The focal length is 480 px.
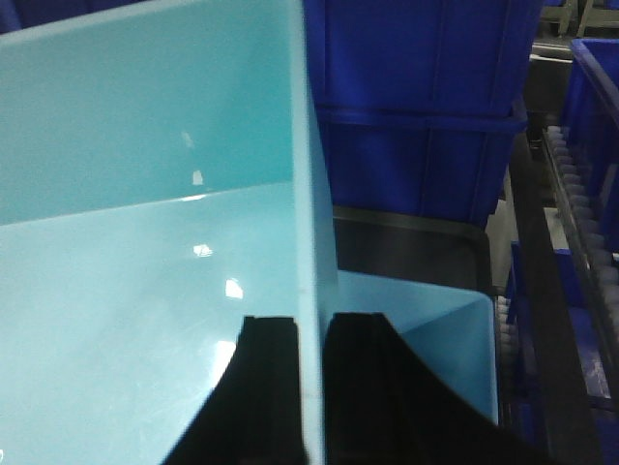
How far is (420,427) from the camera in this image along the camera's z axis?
7.2 cm

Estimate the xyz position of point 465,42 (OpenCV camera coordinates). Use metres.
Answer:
(0.172, -0.196, 0.544)

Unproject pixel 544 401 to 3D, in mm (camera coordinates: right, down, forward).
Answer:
(213, 169, 448)

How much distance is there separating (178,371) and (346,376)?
0.463ft

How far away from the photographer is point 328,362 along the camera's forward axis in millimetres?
99

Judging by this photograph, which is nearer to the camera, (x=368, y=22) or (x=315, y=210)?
(x=315, y=210)

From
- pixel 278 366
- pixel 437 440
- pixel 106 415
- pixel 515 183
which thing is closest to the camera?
pixel 437 440

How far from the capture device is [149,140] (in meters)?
0.22

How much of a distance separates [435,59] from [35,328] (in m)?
0.48

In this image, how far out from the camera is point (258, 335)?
0.10 metres

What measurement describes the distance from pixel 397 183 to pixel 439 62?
0.17 m

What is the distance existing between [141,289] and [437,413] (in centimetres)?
19.0

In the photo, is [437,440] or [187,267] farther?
[187,267]

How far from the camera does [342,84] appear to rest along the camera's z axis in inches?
24.11

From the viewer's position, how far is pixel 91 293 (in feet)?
0.77

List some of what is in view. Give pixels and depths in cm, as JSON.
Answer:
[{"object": "pale bin", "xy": [146, 292], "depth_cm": 23.5}]

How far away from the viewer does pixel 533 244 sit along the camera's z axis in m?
0.65

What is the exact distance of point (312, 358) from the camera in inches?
3.94
